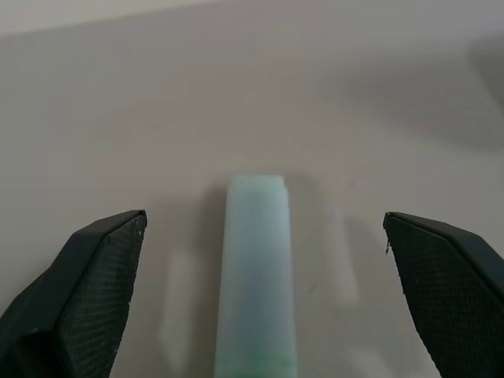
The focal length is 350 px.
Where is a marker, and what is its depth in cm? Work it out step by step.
Location: (256, 291)
Edge pixels: (220, 291), (293, 291)
Size in the image = 293 - 220 = 73 px
True size ≈ 2.4 cm
Depth = focal length · true size / size in the image = 350 · 2.4 / 73 = 11.5 cm
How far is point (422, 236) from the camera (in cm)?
8.4
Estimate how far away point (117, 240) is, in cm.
8.1
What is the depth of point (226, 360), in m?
0.10
